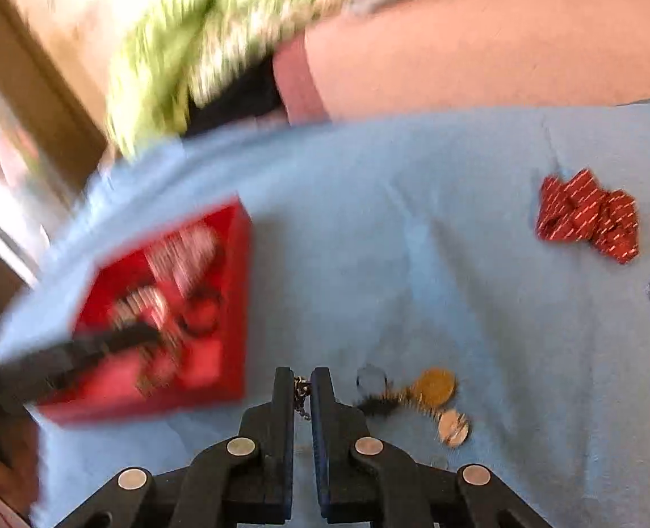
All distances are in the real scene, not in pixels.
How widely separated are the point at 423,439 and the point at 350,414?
0.355 ft

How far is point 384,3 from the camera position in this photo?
417mm

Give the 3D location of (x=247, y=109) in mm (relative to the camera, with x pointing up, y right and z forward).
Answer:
(316, -152, 650)

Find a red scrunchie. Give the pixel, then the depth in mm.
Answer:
(587, 222), 202 mm

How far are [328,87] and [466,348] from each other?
0.478 meters

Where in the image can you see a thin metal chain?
[301, 398]

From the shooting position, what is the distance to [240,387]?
237mm

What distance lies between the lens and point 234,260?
317 mm

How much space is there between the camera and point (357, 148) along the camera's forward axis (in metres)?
0.439

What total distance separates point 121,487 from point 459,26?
1.873ft

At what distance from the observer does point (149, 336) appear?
20.1 centimetres

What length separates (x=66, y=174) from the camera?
0.955 metres

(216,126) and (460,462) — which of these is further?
(216,126)

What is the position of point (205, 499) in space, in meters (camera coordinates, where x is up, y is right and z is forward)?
(-0.048, -0.023, 0.056)

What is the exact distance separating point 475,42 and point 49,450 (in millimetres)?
739

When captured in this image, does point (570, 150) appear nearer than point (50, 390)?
No

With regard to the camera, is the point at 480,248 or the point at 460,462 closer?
the point at 460,462

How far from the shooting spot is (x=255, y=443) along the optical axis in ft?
0.250

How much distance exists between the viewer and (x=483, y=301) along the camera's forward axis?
0.722 feet
